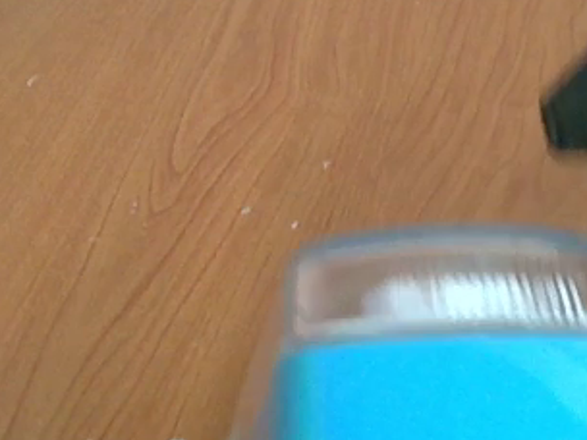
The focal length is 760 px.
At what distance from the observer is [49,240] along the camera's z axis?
1.100 feet

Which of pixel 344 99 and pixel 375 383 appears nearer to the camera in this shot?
pixel 375 383

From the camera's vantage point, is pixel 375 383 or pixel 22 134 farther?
pixel 22 134

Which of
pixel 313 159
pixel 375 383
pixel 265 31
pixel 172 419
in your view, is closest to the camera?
pixel 375 383

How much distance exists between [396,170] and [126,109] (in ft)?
0.44

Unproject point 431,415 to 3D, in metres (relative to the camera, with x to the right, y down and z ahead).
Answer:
(0.014, 0.020, 0.074)

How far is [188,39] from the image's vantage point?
17.13 inches

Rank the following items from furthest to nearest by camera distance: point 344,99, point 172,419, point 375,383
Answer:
point 344,99
point 172,419
point 375,383

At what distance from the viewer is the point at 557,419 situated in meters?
0.07

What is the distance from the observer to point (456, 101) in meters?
0.41

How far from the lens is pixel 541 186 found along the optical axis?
0.36m

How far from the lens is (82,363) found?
29.3 centimetres

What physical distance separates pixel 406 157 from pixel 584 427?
0.31 meters

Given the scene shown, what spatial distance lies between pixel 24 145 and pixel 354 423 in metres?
0.33

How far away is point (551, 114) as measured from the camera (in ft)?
0.53

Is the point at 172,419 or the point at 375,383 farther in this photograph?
the point at 172,419

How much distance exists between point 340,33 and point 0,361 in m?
0.26

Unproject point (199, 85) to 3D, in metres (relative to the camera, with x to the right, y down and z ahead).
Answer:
(-0.046, -0.067, 0.408)

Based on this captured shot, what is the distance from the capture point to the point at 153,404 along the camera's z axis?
281 millimetres

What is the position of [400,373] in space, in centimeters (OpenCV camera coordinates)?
(1.1, 1.6, 7.7)

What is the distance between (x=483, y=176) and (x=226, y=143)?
0.410 feet

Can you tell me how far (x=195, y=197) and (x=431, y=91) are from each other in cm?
14.3

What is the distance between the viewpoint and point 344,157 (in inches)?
14.73
